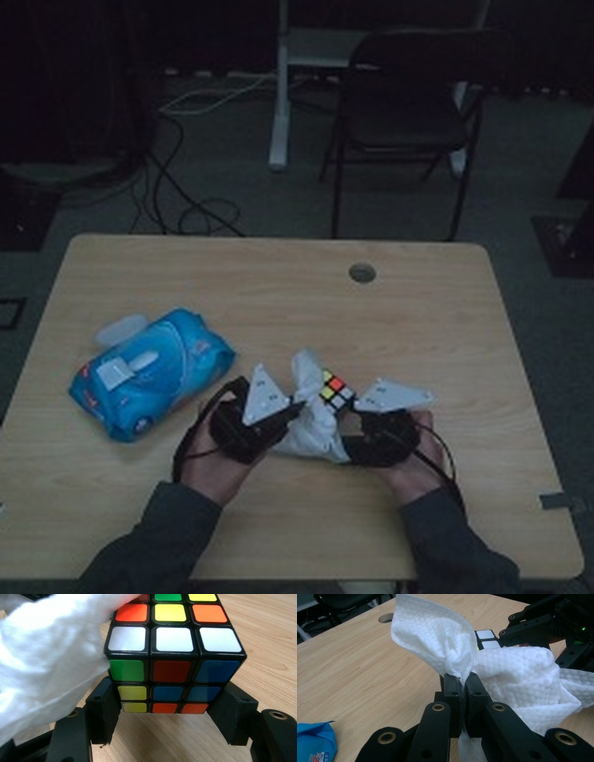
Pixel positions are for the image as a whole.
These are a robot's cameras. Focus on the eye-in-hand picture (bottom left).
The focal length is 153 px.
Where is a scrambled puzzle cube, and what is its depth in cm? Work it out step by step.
Location: (171, 653)
Endpoints: (106, 653), (245, 653)
Apparent span = 245 - 106 = 139 px
True span ~ 5.2 cm
Distance = focal length * true span / apparent span = 153 * 5.2 / 139 = 5.7 cm
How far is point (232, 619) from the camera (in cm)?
25.0
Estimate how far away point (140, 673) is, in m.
0.065
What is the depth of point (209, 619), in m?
0.067
